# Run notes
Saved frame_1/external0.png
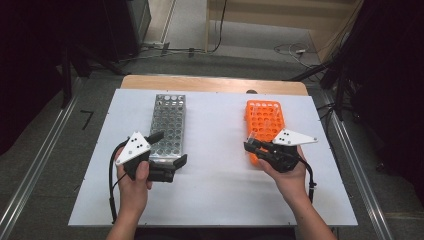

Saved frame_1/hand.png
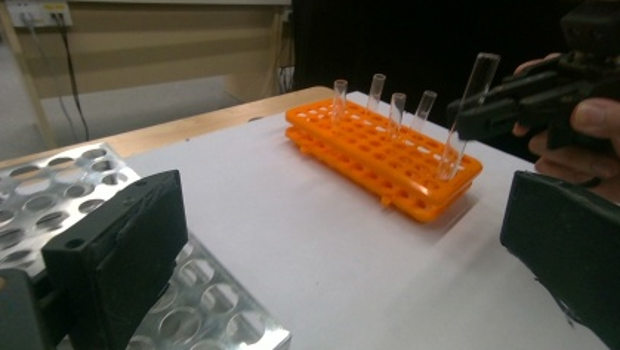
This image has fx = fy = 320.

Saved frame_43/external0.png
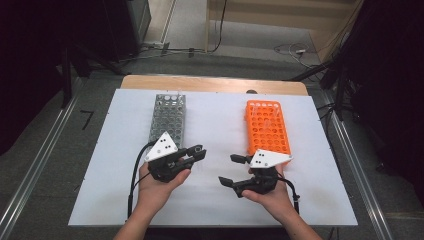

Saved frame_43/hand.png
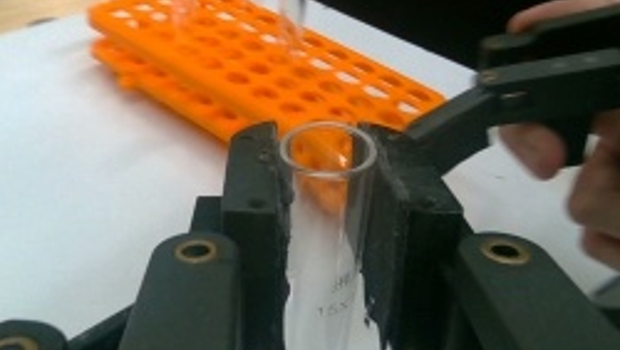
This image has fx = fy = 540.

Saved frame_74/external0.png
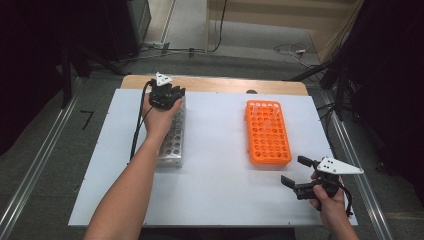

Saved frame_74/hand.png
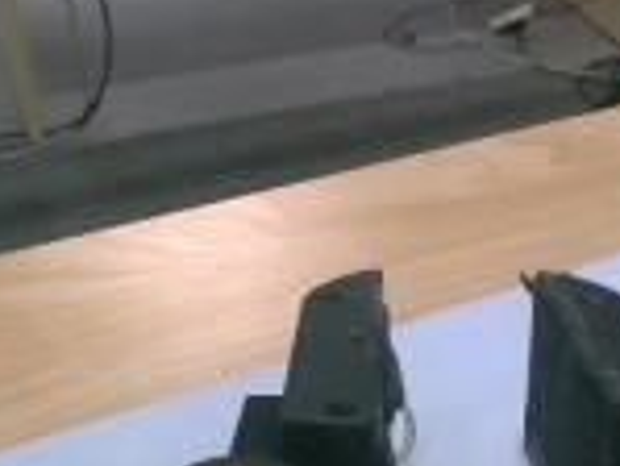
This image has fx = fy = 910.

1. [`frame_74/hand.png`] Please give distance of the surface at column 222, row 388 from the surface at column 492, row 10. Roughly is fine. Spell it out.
seventy-one inches
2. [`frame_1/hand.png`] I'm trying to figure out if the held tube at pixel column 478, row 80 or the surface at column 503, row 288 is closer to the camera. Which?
the held tube at pixel column 478, row 80
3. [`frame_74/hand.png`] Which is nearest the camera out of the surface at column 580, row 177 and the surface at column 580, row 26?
the surface at column 580, row 177
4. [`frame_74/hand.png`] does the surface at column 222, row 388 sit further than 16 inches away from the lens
nope
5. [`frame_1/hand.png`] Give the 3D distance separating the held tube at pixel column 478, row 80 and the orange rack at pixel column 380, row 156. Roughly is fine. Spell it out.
six inches
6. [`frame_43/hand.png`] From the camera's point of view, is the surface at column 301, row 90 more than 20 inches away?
nope
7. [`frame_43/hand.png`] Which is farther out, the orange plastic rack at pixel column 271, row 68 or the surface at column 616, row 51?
the orange plastic rack at pixel column 271, row 68
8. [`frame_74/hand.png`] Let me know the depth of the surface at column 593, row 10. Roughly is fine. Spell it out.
seventy-four inches
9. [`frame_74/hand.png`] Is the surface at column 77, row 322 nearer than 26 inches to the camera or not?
yep
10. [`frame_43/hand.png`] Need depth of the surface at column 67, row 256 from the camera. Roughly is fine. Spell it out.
ten inches
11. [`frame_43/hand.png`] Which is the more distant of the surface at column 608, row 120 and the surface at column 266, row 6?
the surface at column 266, row 6
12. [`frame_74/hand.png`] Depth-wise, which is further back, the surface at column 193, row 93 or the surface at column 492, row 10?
the surface at column 492, row 10
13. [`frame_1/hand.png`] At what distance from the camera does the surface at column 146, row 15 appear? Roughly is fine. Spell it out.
fifty-four inches
